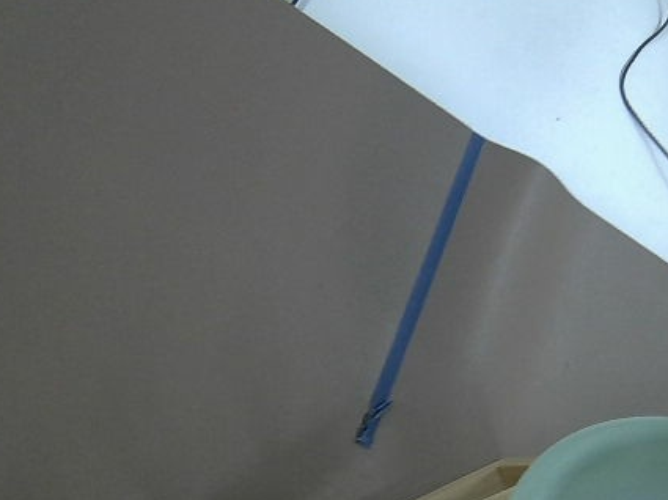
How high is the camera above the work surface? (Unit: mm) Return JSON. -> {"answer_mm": 393}
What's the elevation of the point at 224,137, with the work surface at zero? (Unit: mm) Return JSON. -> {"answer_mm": 0}
